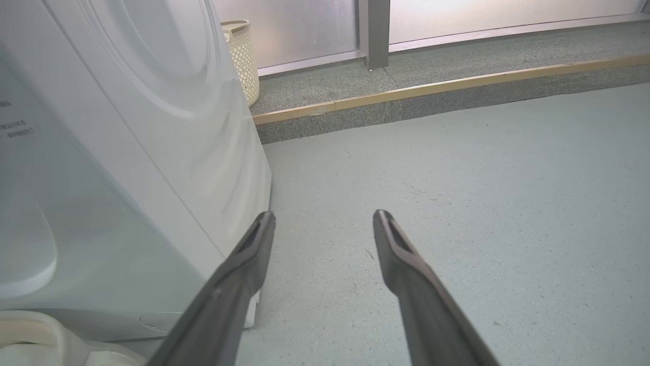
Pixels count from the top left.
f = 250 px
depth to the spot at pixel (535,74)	0.894 m
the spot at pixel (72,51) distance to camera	0.179 m
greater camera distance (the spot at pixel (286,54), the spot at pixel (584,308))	The spot at pixel (286,54)
